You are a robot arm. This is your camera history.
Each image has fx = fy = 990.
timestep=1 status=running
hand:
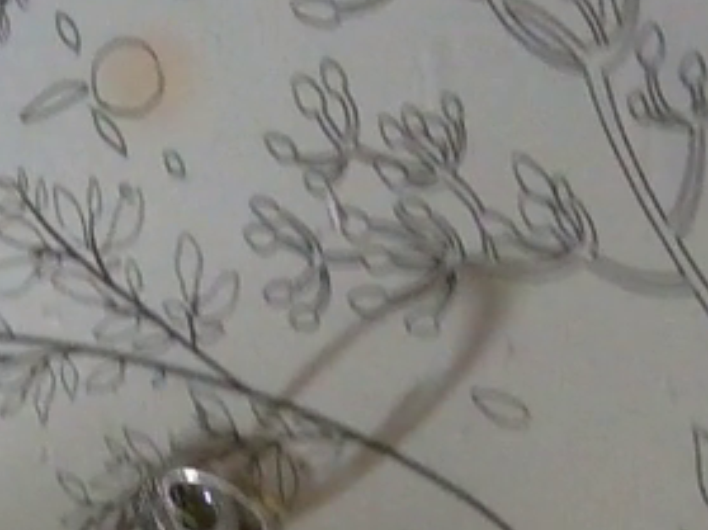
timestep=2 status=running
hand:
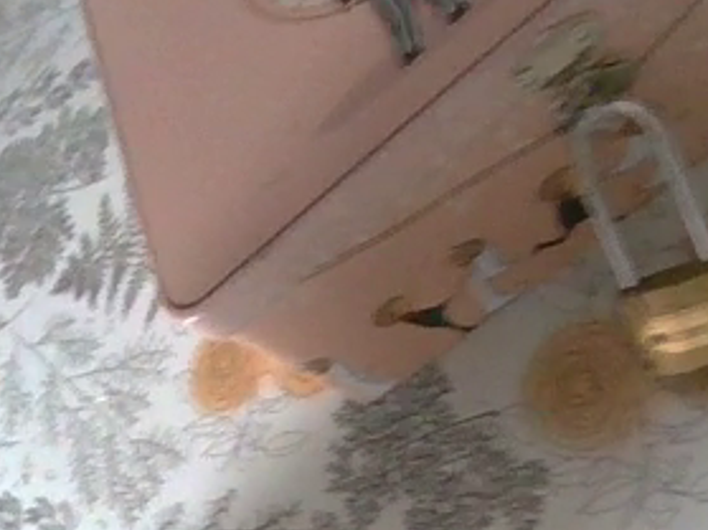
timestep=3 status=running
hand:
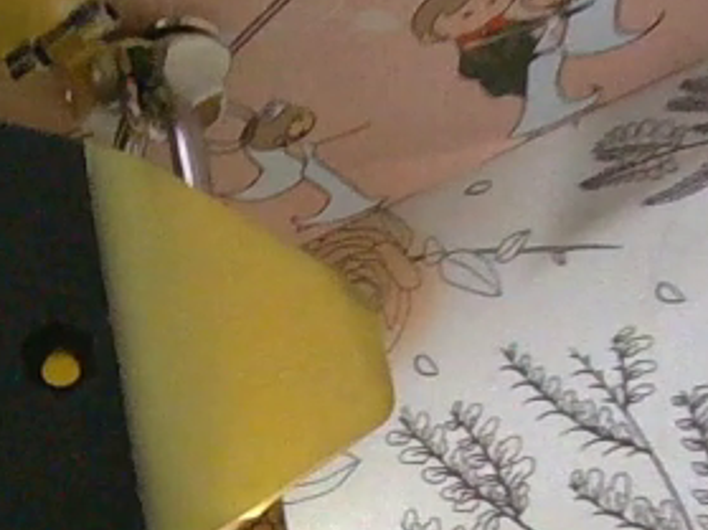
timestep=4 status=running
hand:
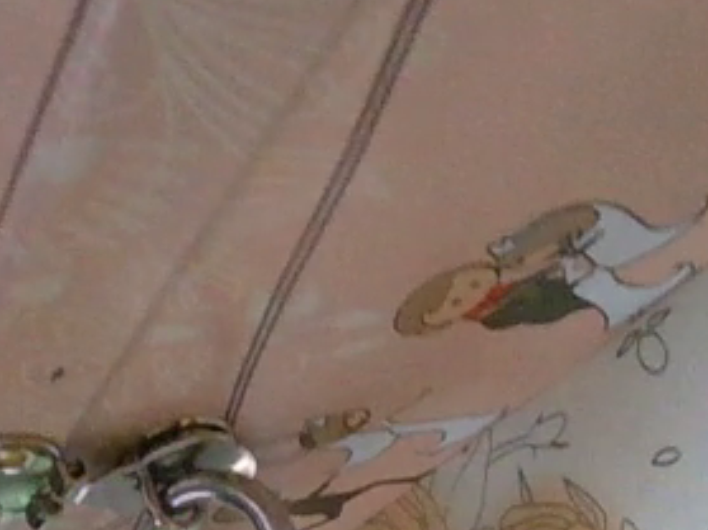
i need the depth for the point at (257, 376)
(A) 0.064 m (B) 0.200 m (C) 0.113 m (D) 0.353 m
(C) 0.113 m
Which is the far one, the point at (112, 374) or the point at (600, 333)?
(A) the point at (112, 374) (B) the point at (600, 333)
(B) the point at (600, 333)
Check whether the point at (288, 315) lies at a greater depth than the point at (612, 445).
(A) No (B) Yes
(A) No
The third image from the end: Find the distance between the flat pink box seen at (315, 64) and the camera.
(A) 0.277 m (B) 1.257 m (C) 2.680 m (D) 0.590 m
(A) 0.277 m
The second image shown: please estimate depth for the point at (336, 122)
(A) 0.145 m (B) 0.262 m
(B) 0.262 m
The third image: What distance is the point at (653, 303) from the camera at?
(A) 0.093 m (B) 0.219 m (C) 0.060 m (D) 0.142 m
(D) 0.142 m
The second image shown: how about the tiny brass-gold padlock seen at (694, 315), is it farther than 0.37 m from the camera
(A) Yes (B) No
(B) No
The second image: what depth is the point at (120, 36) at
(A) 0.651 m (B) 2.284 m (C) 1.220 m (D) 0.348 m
(D) 0.348 m
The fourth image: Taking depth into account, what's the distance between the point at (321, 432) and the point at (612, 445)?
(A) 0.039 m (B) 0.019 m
(A) 0.039 m
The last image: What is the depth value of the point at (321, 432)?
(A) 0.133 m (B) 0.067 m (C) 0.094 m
(A) 0.133 m
